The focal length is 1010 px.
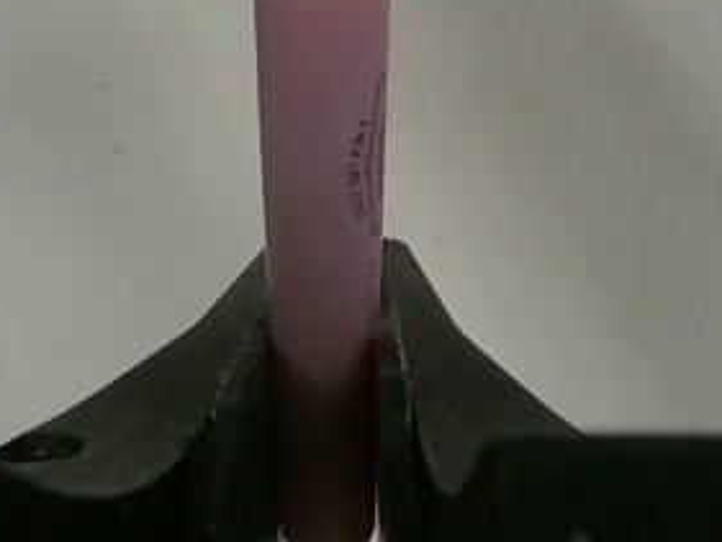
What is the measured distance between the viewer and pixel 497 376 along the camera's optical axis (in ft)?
0.314

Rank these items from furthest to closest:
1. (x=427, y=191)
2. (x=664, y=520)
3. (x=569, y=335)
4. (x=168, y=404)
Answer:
(x=427, y=191) → (x=569, y=335) → (x=168, y=404) → (x=664, y=520)

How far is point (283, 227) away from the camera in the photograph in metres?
0.094

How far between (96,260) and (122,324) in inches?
1.29

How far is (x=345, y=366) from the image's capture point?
0.346 ft

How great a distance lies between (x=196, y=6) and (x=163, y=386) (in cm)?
40.9

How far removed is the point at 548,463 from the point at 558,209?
0.380 meters

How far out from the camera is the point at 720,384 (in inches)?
14.77

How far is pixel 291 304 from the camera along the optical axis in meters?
0.101

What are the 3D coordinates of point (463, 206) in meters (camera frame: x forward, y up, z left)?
(0.416, 0.027, -0.042)

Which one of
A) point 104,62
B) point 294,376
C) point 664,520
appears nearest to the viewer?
point 664,520

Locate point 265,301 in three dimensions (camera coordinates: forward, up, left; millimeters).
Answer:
(114, -3, 11)

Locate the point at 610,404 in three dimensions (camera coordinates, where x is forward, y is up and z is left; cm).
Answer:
(38.1, -4.9, -9.3)

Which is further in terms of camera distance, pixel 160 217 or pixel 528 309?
pixel 160 217

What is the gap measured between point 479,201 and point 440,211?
16 millimetres

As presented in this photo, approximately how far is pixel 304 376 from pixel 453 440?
0.101 feet

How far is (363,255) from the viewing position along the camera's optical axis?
9.7 cm

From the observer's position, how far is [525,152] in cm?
41.7

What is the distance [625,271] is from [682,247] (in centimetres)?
2.4

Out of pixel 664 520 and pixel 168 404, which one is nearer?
pixel 664 520

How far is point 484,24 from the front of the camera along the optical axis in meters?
0.439

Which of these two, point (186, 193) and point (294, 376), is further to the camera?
point (186, 193)

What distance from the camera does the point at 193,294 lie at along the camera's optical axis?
0.428 metres
